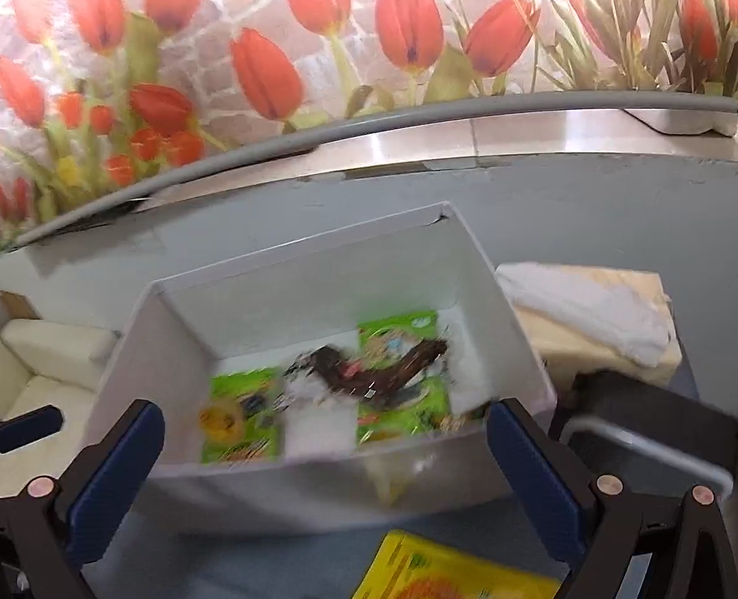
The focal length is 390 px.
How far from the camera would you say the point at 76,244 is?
57.2 cm

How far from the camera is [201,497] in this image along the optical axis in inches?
7.50

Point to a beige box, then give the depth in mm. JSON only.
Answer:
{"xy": [552, 335], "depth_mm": 240}

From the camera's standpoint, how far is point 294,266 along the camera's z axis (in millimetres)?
336

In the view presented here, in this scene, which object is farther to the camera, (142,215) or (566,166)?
(142,215)

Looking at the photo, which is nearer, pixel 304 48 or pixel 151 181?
pixel 304 48

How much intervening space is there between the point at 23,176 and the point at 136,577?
595 millimetres

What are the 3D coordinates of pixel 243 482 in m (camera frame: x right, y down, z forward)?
(-0.063, 0.096, 0.177)

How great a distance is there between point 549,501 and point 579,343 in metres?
0.186

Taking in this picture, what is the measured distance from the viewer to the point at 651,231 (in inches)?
13.76

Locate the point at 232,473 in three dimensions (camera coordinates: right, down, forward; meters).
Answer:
(-0.065, 0.087, 0.169)

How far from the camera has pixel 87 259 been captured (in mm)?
592

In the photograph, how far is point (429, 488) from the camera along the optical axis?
0.203m

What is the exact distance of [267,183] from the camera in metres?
0.426

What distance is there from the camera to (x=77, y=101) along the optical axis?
1.086ft

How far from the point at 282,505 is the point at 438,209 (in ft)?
0.830

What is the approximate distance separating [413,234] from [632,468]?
0.834 feet

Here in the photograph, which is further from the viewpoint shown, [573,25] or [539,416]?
[573,25]
